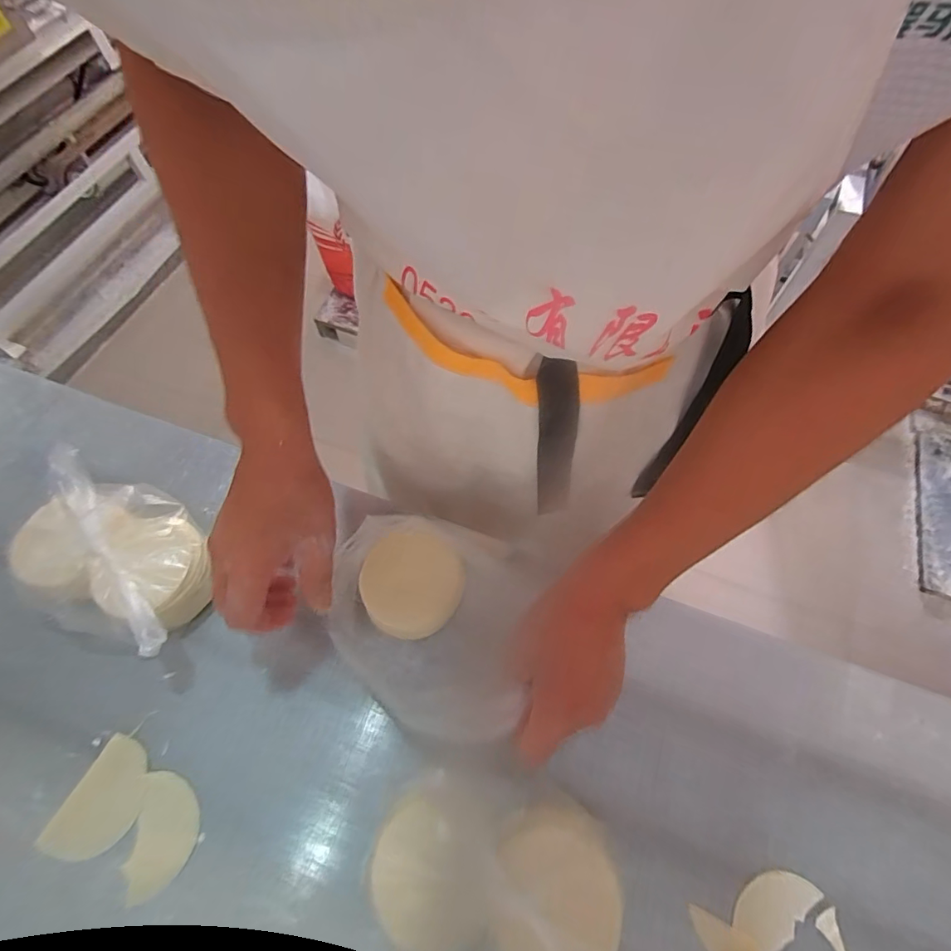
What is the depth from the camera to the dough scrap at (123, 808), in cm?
38.1
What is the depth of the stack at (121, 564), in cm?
44.5
